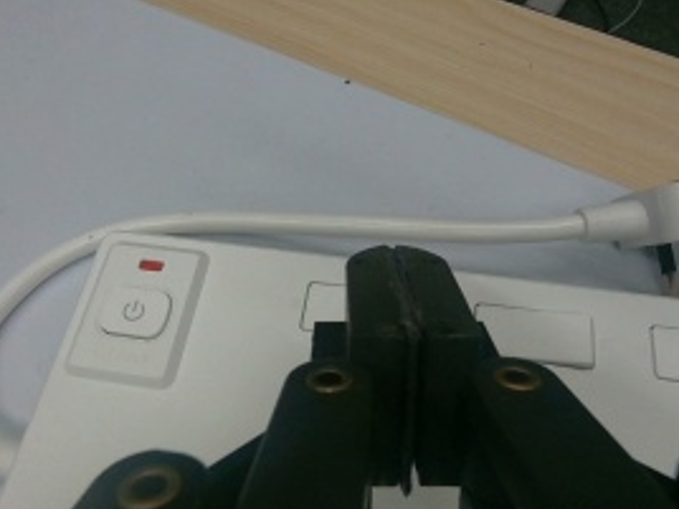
Okay, and how long is the power button? A rough figure will do. Use a full sentence.
Answer: The overall length of the power button works out to 2 cm.
Checking: how far is the power button from my camera right now? A rough figure will do. Use a full sentence.
Answer: The distance between the camera and the power button comes out to 14 cm.
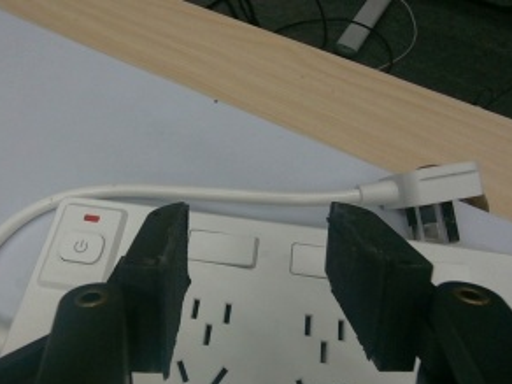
Checking: how far is the white power strip at (x=270, y=363) from my camera right now? A rough figure will do. Use a full sentence.
Answer: The distance between the camera and the white power strip at (x=270, y=363) comes out to 14 cm.
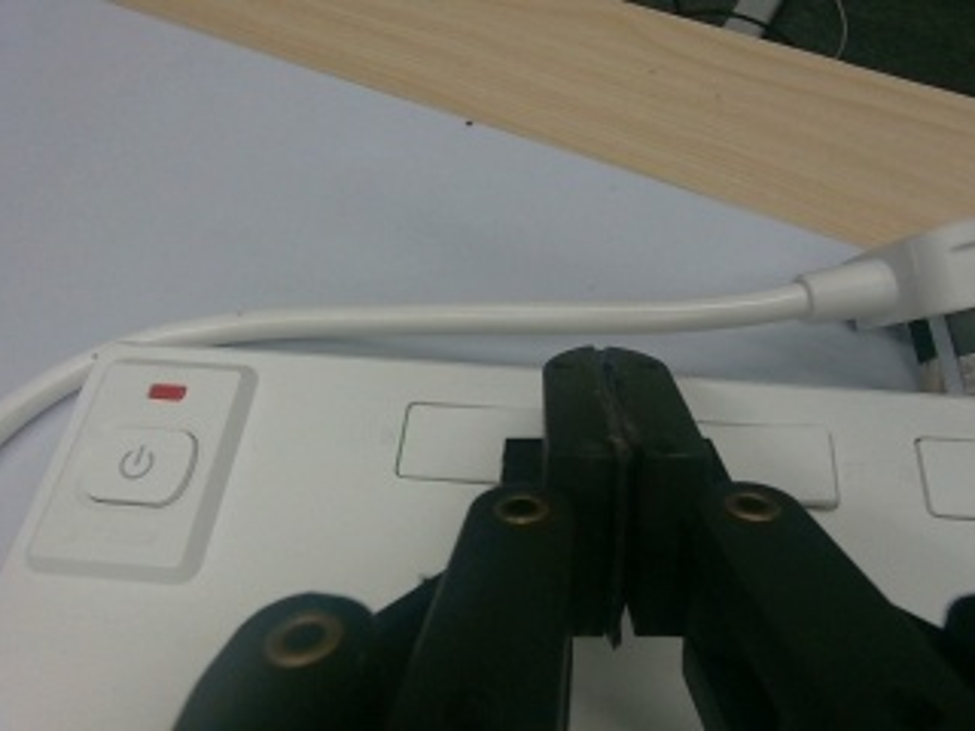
Checking: how far is the small red light from my camera right now? A rough figure will do. Use a full sentence.
Answer: The distance between the camera and the small red light comes out to 12 cm.
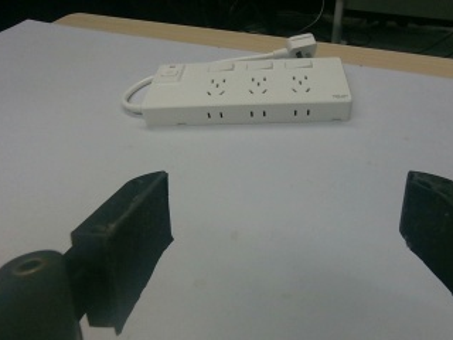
Checking: how far is the power strip from my camera right now? A rough figure will do. Use a full sentence.
Answer: The distance between the camera and the power strip comes out to 32 cm.
